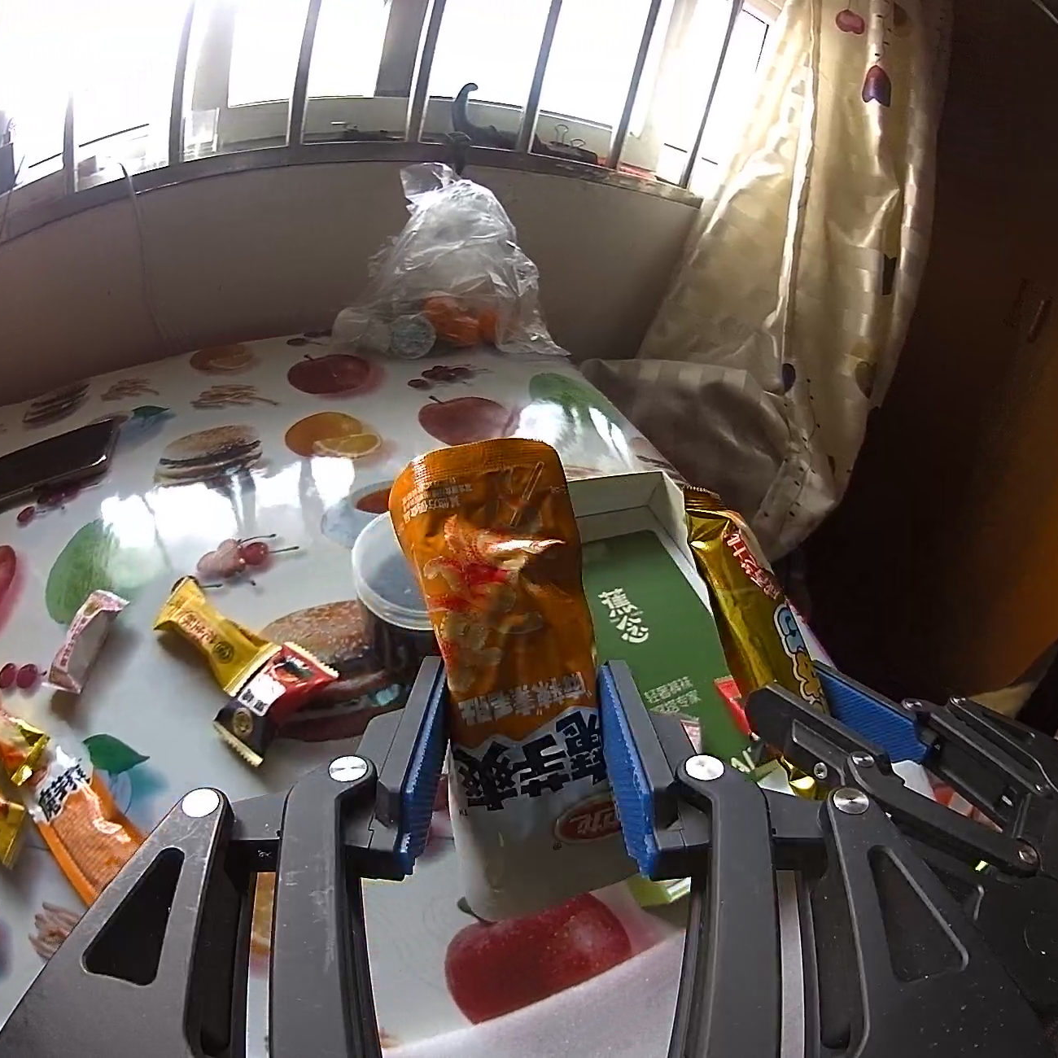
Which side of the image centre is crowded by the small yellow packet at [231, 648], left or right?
left
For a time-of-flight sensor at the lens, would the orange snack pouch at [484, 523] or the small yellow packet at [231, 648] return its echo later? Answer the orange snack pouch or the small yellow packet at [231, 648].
the small yellow packet
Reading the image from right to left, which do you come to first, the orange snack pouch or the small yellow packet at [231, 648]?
the orange snack pouch
